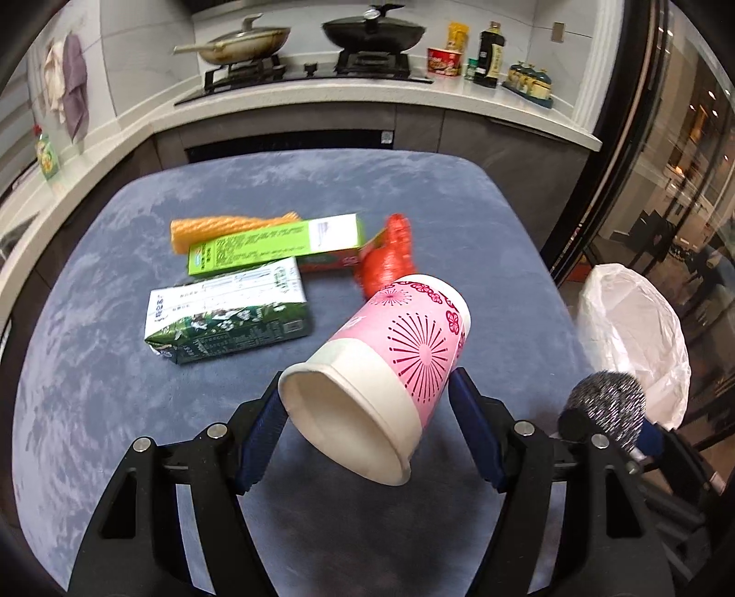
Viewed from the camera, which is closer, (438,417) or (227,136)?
(438,417)

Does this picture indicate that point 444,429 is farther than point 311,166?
No

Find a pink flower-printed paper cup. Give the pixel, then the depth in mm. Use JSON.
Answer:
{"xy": [395, 349], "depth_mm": 91}

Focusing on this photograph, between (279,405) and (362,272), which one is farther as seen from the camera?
(362,272)

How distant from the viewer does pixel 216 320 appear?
16.4 cm

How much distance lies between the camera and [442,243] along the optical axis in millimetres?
285

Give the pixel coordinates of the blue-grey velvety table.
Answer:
[115, 413]

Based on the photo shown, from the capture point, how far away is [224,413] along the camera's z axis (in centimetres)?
17.0

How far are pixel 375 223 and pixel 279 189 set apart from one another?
0.460ft

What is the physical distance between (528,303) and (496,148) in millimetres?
600

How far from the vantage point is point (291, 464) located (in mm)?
155

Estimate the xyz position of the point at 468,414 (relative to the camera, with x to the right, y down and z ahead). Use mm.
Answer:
(36, 42, 91)

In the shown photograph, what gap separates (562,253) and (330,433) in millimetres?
1081

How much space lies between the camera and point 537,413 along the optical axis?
18.2 cm

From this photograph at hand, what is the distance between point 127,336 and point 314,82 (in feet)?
2.186

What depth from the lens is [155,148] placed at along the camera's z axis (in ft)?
1.817

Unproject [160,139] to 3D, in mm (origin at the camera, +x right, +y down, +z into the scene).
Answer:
(-592, -451, 542)

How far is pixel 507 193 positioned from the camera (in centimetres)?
75.4

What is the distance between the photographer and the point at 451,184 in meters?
0.362
